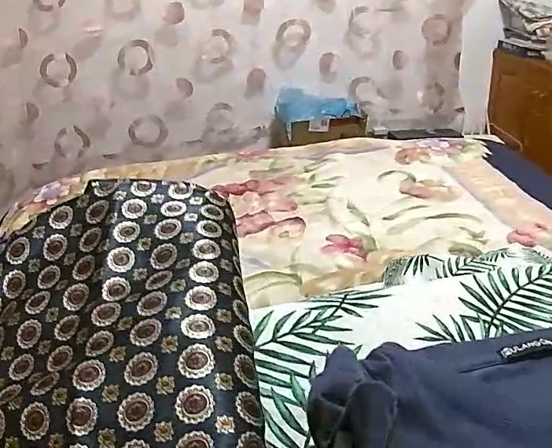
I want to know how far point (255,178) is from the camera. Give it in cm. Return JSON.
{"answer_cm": 121.8}
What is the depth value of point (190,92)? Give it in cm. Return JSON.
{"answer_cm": 189.3}
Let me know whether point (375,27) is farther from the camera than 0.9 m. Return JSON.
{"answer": true}
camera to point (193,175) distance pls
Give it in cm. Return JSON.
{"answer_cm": 127.1}
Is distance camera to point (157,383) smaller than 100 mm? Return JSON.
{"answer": false}
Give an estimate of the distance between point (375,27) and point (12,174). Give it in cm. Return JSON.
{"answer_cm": 160.8}
